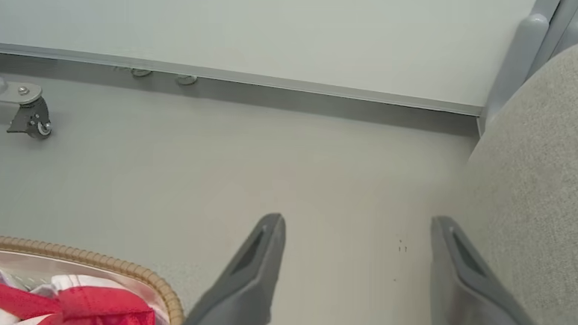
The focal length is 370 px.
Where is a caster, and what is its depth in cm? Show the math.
Location: (30, 122)
Opposite edges: (28, 135), (36, 98)
Span in the image = √((36 − 28)² + (135 − 98)²) = 38 px
True span ≈ 5.9 cm
Depth = focal length × true span ÷ span in the image = 370 × 5.9 ÷ 38 = 57.4 cm
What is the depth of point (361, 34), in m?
0.547
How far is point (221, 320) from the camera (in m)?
0.074
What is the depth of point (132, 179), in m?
0.554
